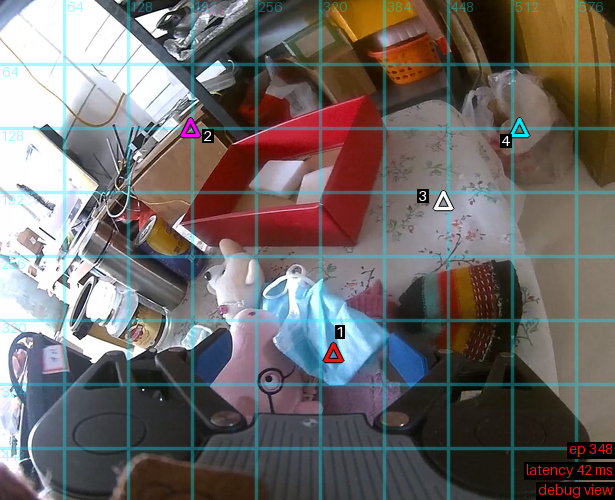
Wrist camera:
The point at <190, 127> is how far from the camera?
Approx. 26in.
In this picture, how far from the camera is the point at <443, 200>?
Approx. 10in.
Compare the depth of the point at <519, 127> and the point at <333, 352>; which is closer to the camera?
The point at <333, 352>.
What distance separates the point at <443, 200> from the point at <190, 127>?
Approx. 27in.
